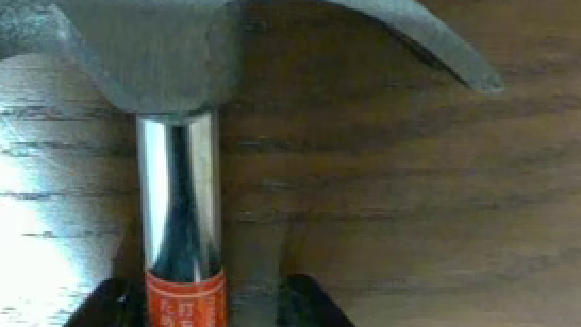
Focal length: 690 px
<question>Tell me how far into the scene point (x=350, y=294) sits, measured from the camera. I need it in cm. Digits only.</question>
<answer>10</answer>
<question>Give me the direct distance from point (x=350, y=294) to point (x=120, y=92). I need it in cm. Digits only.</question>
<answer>5</answer>
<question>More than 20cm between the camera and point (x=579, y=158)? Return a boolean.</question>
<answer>false</answer>
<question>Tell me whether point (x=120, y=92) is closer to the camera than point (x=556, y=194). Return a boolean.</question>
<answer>true</answer>
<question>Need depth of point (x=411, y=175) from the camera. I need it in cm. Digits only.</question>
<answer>10</answer>
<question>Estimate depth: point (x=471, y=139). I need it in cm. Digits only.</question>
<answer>10</answer>
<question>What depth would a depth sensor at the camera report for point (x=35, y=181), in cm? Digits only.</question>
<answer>9</answer>
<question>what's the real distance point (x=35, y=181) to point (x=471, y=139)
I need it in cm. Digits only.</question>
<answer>6</answer>
